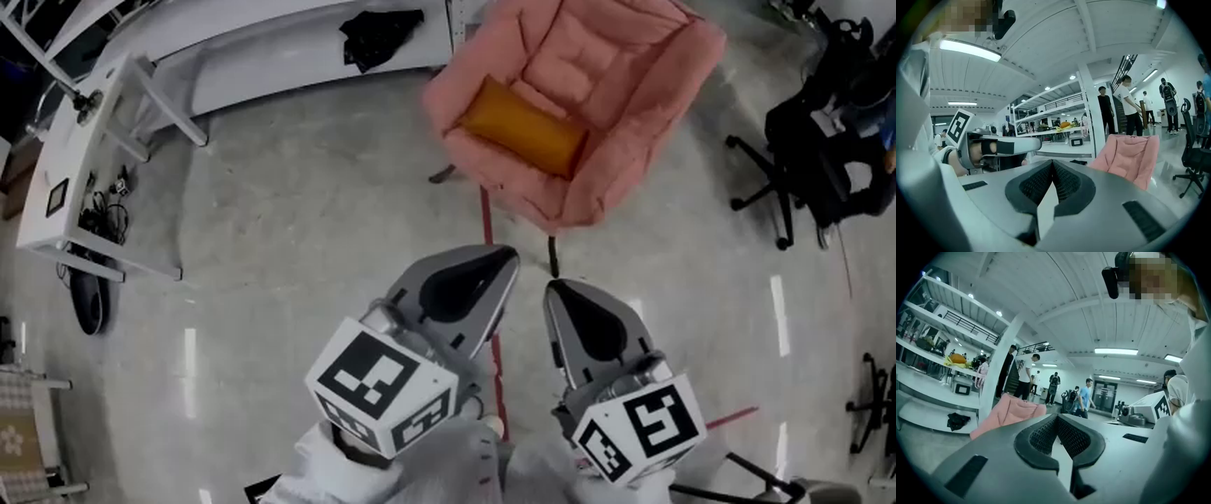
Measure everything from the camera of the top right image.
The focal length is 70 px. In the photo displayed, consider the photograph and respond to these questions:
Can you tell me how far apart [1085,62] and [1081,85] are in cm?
99.6

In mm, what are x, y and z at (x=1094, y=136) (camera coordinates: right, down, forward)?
(883, 260, 1466)

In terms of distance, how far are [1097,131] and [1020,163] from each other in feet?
5.352

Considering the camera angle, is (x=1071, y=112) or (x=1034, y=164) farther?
(x=1071, y=112)

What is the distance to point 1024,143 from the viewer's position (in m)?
0.117

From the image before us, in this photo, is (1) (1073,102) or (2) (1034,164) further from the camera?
(1) (1073,102)

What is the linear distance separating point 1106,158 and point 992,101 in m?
4.418

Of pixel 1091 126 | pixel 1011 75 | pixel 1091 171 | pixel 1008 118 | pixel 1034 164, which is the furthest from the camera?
pixel 1008 118

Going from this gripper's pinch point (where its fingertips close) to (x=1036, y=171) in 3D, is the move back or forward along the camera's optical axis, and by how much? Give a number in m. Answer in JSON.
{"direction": "back", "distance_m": 0.033}

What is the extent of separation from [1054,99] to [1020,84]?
155.1 cm

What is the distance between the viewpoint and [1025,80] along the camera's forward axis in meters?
2.282

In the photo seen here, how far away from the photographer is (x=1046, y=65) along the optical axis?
1832 millimetres

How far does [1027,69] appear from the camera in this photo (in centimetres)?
183.7

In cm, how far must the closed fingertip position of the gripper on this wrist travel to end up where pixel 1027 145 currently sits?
4.2

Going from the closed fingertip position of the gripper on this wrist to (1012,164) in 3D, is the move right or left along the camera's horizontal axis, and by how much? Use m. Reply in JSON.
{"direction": "left", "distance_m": 0.075}

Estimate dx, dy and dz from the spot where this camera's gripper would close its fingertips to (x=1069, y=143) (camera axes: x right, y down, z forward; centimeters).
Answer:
(33.9, 34.1, 138.8)

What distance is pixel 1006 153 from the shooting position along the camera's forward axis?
100mm

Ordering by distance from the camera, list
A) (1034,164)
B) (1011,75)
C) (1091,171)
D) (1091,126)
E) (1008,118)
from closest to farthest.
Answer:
1. (1091,171)
2. (1034,164)
3. (1091,126)
4. (1011,75)
5. (1008,118)

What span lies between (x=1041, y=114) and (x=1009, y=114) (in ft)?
14.476

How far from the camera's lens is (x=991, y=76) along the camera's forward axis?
159.0 cm

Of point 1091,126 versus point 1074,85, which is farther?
point 1074,85

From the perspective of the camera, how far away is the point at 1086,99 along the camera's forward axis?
1113 millimetres

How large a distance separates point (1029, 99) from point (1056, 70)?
138.5cm

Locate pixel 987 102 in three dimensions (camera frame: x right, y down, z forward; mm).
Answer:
(-3150, -1074, 2798)

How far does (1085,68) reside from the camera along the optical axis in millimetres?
1459

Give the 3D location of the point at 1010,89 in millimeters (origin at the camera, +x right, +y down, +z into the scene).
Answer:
(-1682, -1412, 2542)

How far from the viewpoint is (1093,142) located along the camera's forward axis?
1094 mm
